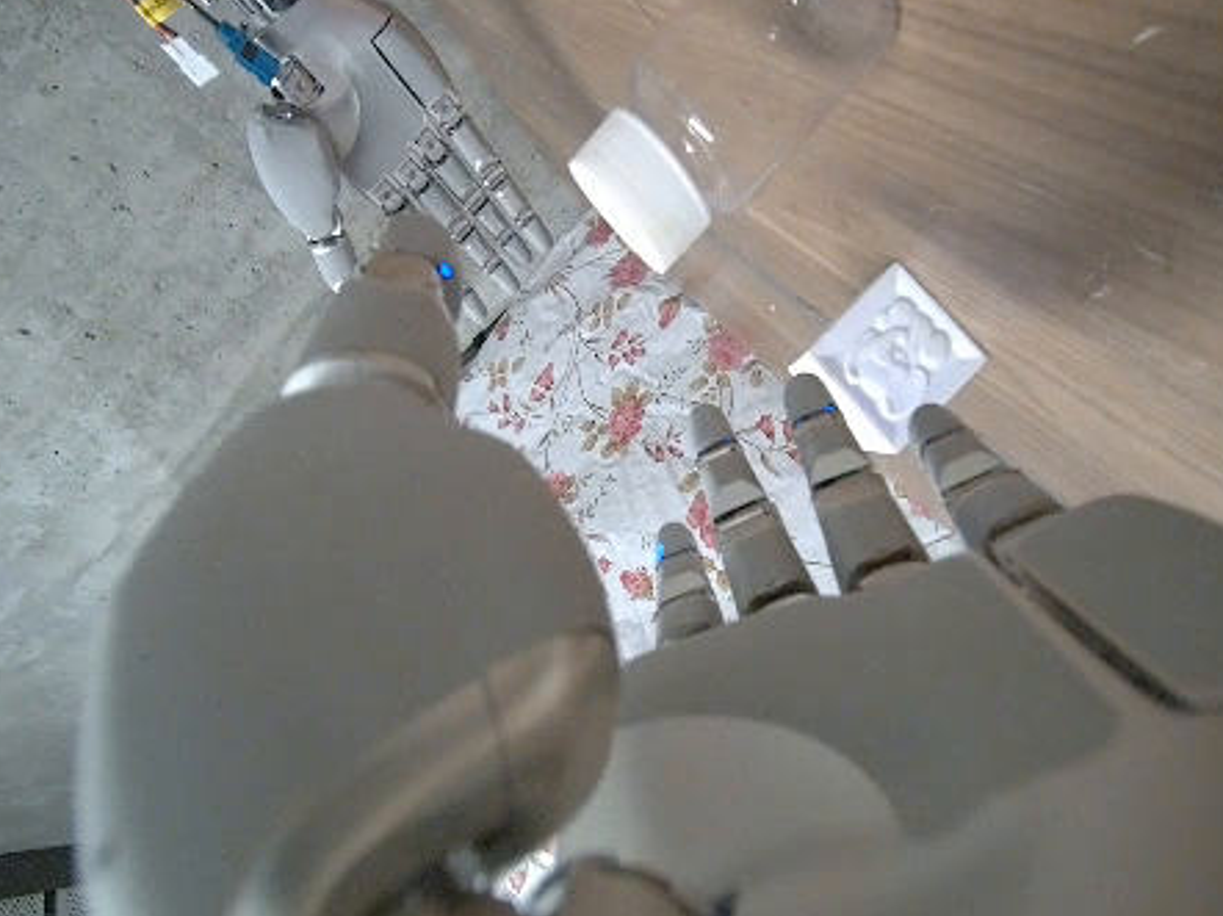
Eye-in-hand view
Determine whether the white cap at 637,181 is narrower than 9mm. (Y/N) N.
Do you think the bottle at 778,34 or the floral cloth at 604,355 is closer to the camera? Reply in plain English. The bottle is nearer the lens.
